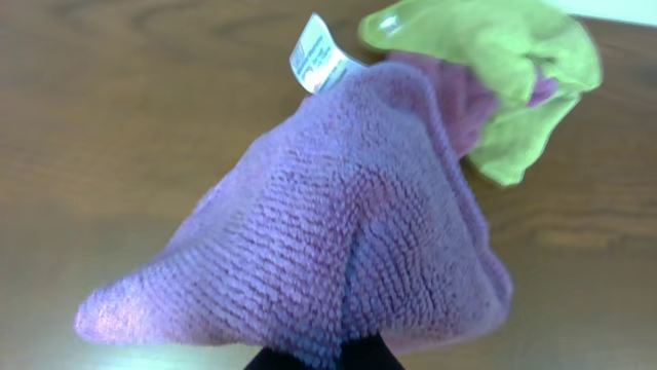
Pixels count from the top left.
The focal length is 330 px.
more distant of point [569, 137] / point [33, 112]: Point [569, 137].
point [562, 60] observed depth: 0.363 m.
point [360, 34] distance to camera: 0.442 m.
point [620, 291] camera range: 0.410 m.
